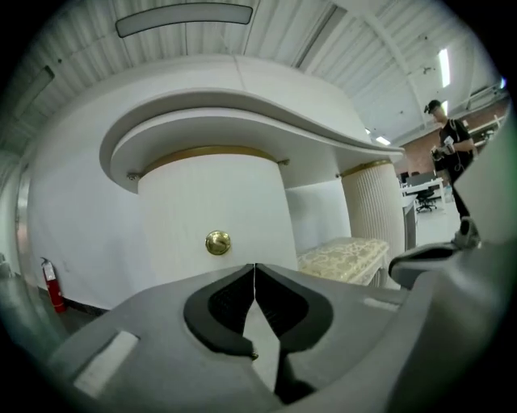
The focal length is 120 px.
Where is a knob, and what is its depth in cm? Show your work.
Pixel: (217, 242)
Endpoints: (205, 242), (230, 242)
Apparent span = 230 - 205 = 25 px
Real span ≈ 2.9 cm
Depth = focal length × real span / apparent span = 120 × 2.9 / 25 = 13.9 cm
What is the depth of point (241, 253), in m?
0.15
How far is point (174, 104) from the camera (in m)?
0.10
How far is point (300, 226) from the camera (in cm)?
76.8
